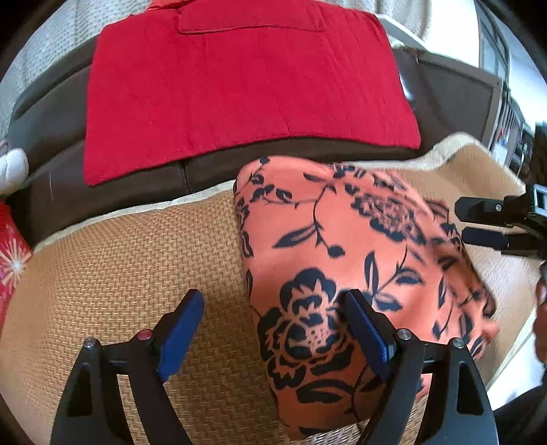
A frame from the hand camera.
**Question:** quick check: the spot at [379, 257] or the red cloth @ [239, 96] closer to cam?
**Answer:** For the spot at [379, 257] versus the red cloth @ [239, 96], closer to the camera is the spot at [379, 257].

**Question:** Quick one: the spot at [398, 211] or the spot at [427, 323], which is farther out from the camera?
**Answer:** Between the spot at [427, 323] and the spot at [398, 211], the more distant from the lens is the spot at [398, 211].

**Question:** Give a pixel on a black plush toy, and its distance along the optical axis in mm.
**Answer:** I can't see the black plush toy here.

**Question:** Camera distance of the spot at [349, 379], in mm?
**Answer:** The spot at [349, 379] is at a depth of 83 millimeters.

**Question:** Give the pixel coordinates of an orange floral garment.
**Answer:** [328, 259]

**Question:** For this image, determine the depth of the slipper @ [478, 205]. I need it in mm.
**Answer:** This photo doesn't show any slipper.

